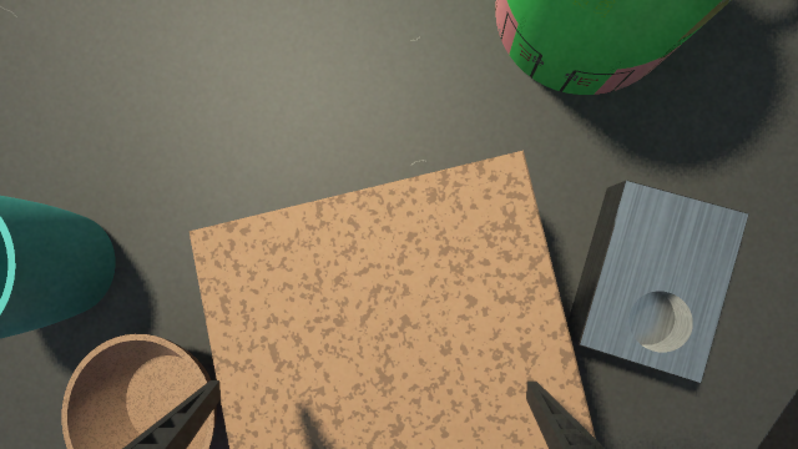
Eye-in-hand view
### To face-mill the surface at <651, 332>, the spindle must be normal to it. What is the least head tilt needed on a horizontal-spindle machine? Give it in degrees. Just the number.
90

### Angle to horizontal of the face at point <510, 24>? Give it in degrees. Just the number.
90

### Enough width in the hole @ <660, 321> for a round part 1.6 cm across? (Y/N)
Y

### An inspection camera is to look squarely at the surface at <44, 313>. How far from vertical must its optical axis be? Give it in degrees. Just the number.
86

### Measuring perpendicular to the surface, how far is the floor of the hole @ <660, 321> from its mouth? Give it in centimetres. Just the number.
1.7

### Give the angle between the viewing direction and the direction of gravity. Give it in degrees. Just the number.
7

